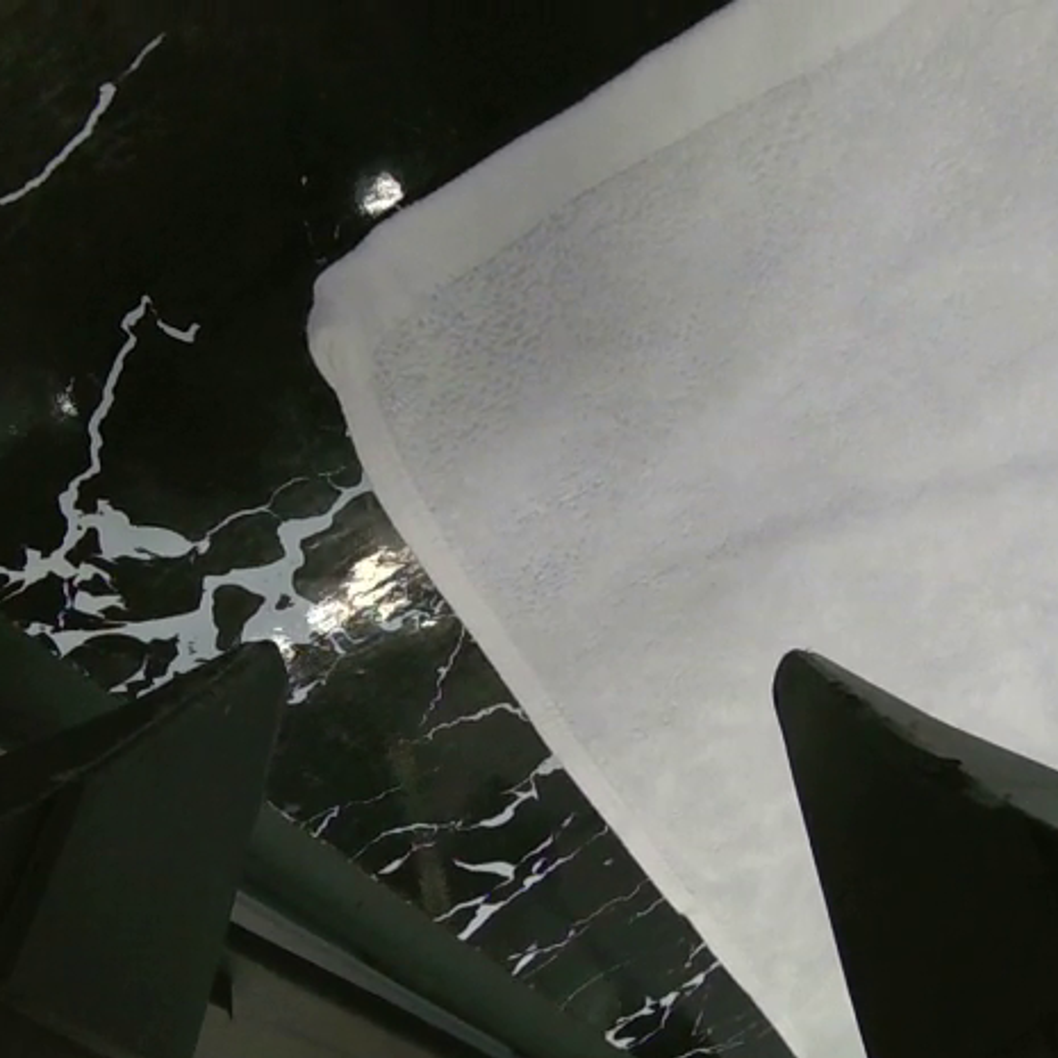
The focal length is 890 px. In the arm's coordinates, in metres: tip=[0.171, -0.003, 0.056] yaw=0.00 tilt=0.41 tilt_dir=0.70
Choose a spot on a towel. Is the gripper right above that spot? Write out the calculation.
Towel: pixel (842, 342)
Spot straight below the gripper: (457, 515)
Error right in the image ≈ 0.088 m
Error up in the image ≈ 0.029 m
Image right, in the arm's axes = (cos(yaw), sin(yaw)) = (cos(0.00), sin(0.00)) = (1.000, 0.000)
Image up, in the arm's axes = (-sin(yaw), cos(yaw)) = (0.000, 1.000)
Move = error right * image right + error up * image up = 0.088 * (1.000, 0.000) + 0.029 * (0.000, 1.000) = (0.088, 0.029) m
Goal = tip + move = (0.171, -0.003) + (0.088, 0.029) = (0.259, 0.026) m
Distance to move = sqrt(0.088^2 + 0.029^2) = 0.093 m
Lined up (within 0.02 m)? 0.093 >= 0.02, so no
